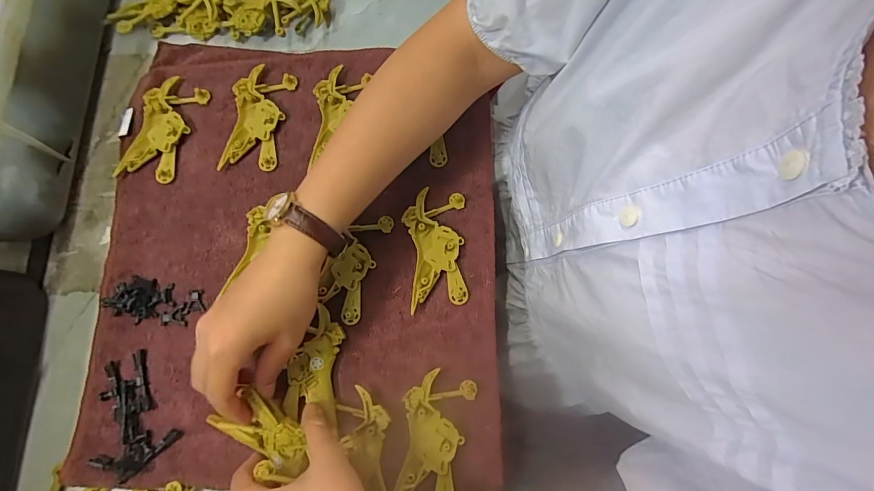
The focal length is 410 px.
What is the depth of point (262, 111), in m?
0.378
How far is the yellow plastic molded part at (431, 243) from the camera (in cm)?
34.9
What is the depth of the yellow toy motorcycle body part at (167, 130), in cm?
38.4
